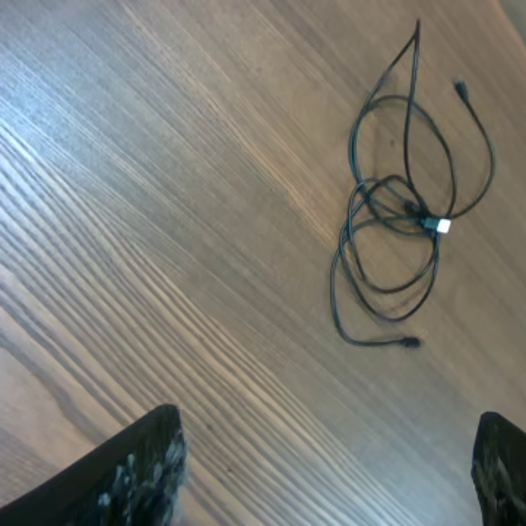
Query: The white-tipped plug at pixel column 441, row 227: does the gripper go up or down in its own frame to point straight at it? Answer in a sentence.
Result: To aim directly at the white-tipped plug at pixel column 441, row 227, the end effector must shift, in its own frame, down.
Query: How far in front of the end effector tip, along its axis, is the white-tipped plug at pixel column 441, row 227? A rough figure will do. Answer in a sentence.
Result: The approach depth from the fingertips to the white-tipped plug at pixel column 441, row 227 is about 381 millimetres.
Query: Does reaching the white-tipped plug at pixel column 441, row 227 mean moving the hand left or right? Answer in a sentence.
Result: For alignment with the white-tipped plug at pixel column 441, row 227, the direction of travel is right.
